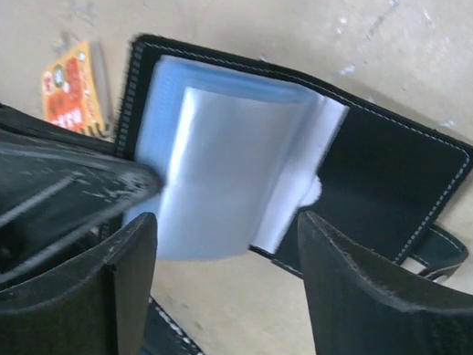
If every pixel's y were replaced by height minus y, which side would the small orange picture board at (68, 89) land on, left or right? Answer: left
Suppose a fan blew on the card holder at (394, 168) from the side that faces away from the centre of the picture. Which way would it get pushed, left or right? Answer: left
